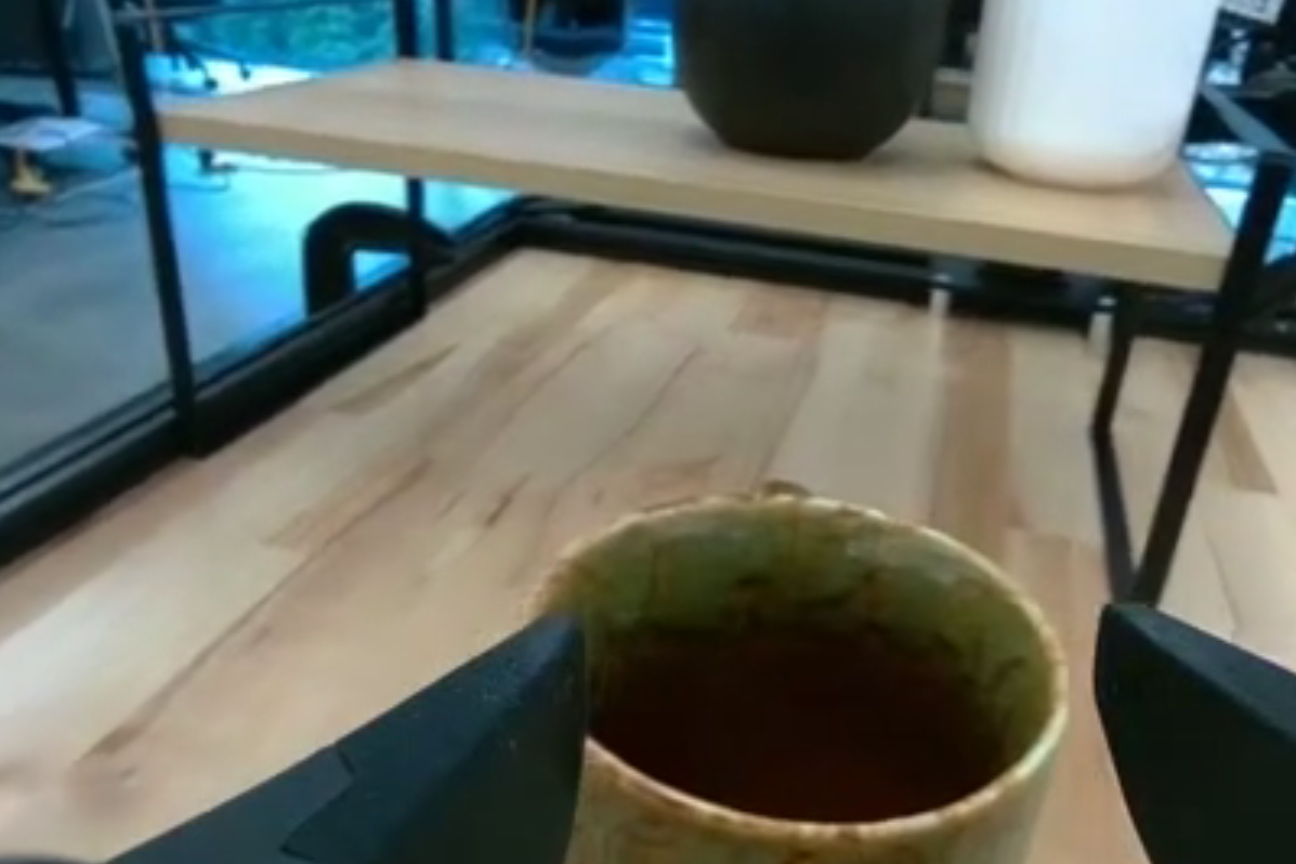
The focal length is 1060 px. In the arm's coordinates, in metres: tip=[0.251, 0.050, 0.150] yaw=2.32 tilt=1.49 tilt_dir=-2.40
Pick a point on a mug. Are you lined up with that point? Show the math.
Mug: pixel (807, 729)
Where the gripper would land, going straight down: below the picture
Offset right in the picture ~ 0.013 m
Offset up in the picture ~ 0.108 m
Picture right, in the arm's axes = (cos(yaw), sin(yaw)) = (cos(2.32), sin(2.32)) = (-0.681, 0.732)
Picture up, in the arm's axes = (-sin(yaw), cos(yaw)) = (-0.732, -0.681)
Move = offset right * picture right + offset up * picture up = 0.013 * (-0.681, 0.732) + 0.108 * (-0.732, -0.681) = (-0.088, -0.064) m
New position = tip + move = (0.251, 0.050) + (-0.088, -0.064) = (0.163, -0.014) m
Distance to move = sqrt((-0.088)**2 + (-0.064)**2) = 0.109 m
Lined up (within 0.02 m)? 0.109 >= 0.02, so no
